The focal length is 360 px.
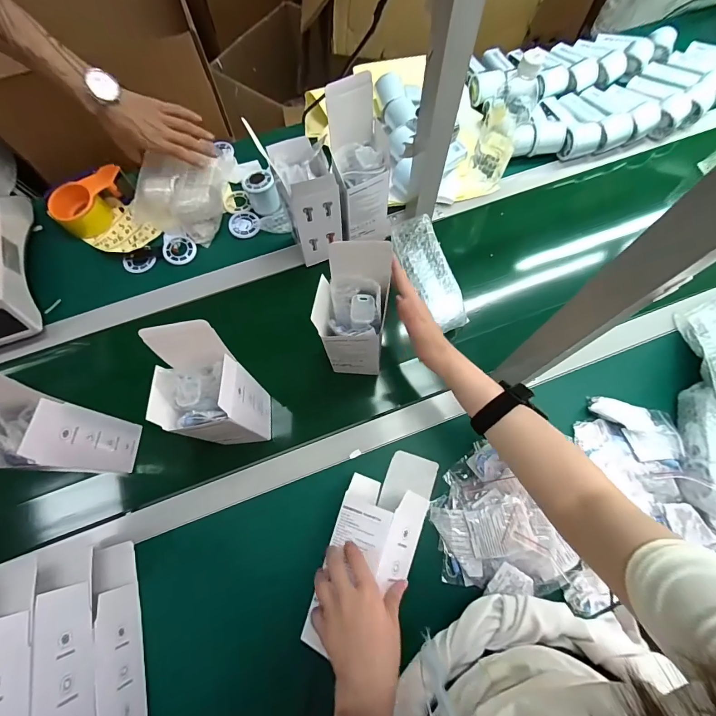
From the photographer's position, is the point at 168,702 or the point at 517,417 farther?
the point at 168,702

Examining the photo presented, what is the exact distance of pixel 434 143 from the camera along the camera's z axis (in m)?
0.508

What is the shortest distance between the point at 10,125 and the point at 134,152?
8.93 inches

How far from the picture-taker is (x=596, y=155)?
28.13 inches

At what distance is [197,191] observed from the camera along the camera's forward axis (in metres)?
0.616

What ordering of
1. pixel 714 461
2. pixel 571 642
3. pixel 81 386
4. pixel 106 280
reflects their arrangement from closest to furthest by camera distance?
pixel 571 642, pixel 714 461, pixel 106 280, pixel 81 386

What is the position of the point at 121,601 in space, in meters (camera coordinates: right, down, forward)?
(-0.296, 0.306, 0.455)

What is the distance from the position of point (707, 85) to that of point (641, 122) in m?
0.154

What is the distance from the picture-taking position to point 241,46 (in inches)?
53.87

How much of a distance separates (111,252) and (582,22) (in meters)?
1.978

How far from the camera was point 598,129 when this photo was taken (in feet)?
2.180

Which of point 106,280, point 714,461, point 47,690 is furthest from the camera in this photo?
point 106,280

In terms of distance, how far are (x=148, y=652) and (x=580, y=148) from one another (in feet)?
3.468

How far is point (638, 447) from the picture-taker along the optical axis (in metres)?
0.516

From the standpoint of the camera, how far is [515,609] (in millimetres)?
416

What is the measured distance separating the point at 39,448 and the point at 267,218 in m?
0.484

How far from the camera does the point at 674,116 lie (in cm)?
70.3

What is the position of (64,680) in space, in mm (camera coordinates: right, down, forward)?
(-296, 326, 366)

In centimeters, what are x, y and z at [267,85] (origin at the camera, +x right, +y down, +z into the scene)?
(-37.5, -112.2, 149.9)

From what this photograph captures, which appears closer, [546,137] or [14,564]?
[14,564]

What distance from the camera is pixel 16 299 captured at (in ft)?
1.854

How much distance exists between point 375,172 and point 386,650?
0.559 meters

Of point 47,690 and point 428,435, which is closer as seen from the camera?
point 47,690
